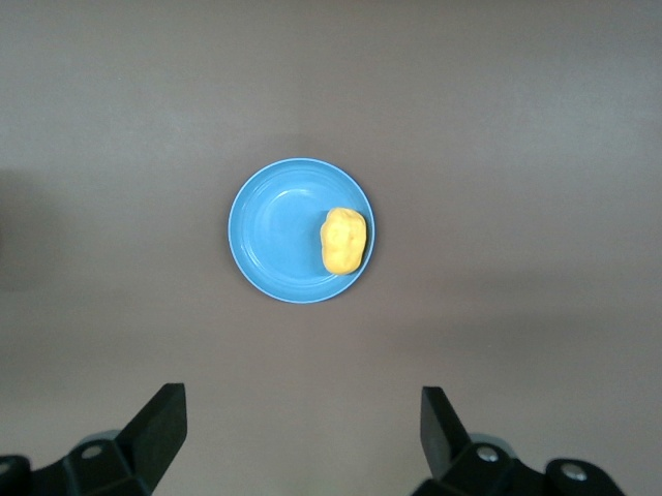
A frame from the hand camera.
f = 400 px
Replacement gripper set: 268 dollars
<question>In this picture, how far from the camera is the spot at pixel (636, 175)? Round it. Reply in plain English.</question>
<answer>22 in.</answer>
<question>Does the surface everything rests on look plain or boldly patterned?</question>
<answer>Plain, with soft shadows</answer>
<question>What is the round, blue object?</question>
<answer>It is a plate.</answer>
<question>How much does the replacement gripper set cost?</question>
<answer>The replacement gripper set costs 268 dollars.</answer>
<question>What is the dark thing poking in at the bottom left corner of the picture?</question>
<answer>It is one of the gripper's black fingers.</answer>
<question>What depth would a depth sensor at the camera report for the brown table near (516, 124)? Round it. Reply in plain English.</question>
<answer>I'd estimate 21 in.</answer>
